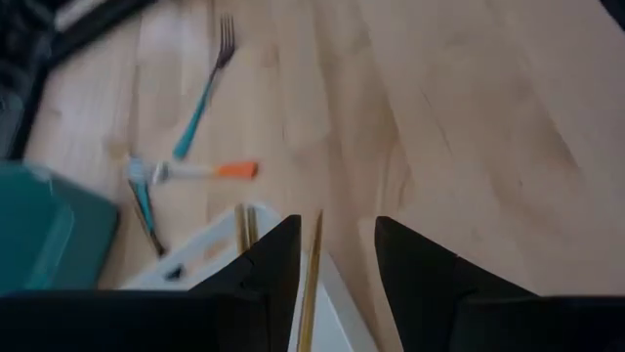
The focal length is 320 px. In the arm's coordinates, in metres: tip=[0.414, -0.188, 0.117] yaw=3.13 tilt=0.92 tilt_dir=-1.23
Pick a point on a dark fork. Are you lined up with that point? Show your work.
Dark fork: pixel (227, 21)
Going straight down, the gripper lands at: (406, 288)
Offset right in the picture ≈ -0.174 m
Offset up in the picture ≈ 0.332 m
Picture right, in the arm's axes = (cos(yaw), sin(yaw)) = (cos(3.13), sin(3.13)) = (-1.000, 0.012)
Picture up, in the arm's axes = (-sin(yaw), cos(yaw)) = (-0.012, -1.000)
Move = offset right * picture right + offset up * picture up = -0.174 * (-1.000, 0.012) + 0.332 * (-0.012, -1.000) = (0.170, -0.334) m
Target = tip + move = (0.414, -0.188) + (0.170, -0.334) = (0.584, -0.522) m
Distance to move = sqrt(0.170^2 + (-0.334)^2) = 0.375 m
Lined up (within 0.02 m)? 0.375 >= 0.02, so no
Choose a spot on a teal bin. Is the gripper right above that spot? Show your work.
Teal bin: pixel (57, 219)
Going straight down, the gripper lands at: (406, 288)
Offset right in the picture ≈ -0.413 m
Offset up in the picture ≈ 0.107 m
Picture right, in the arm's axes = (cos(yaw), sin(yaw)) = (cos(3.13), sin(3.13)) = (-1.000, 0.012)
Picture up, in the arm's axes = (-sin(yaw), cos(yaw)) = (-0.012, -1.000)
Move = offset right * picture right + offset up * picture up = -0.413 * (-1.000, 0.012) + 0.107 * (-0.012, -1.000) = (0.412, -0.112) m
Target = tip + move = (0.414, -0.188) + (0.412, -0.112) = (0.826, -0.300) m
Distance to move = sqrt(0.412^2 + (-0.112)^2) = 0.427 m
Lined up (within 0.02 m)? 0.427 >= 0.02, so no
